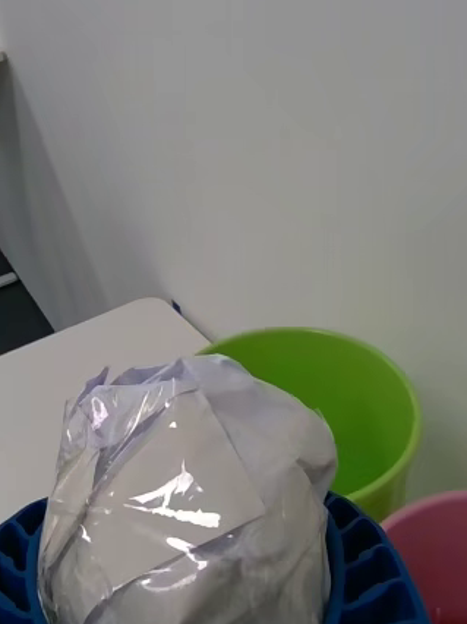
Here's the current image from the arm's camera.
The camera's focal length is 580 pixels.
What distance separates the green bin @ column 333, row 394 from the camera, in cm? 44.6 cm
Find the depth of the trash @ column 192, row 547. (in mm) 92 mm
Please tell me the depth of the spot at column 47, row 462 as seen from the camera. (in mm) 638 mm
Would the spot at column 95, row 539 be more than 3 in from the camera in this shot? Yes
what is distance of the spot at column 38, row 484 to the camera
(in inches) 24.1 in
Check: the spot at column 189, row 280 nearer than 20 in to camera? No
